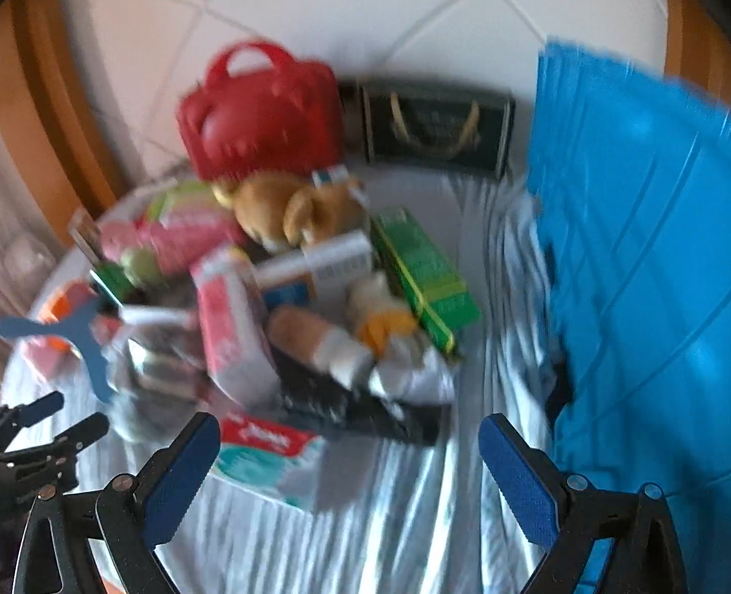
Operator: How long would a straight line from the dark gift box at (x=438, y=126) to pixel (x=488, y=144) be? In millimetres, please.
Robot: 94 mm
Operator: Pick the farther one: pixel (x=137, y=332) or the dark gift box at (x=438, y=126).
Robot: the dark gift box at (x=438, y=126)
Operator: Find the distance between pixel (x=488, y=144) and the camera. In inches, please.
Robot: 19.1 in
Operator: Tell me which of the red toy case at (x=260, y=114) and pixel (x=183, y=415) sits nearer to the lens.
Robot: pixel (x=183, y=415)
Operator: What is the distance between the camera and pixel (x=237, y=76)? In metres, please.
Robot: 0.414 m
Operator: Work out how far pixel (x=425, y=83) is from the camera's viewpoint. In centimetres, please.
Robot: 45.8 cm
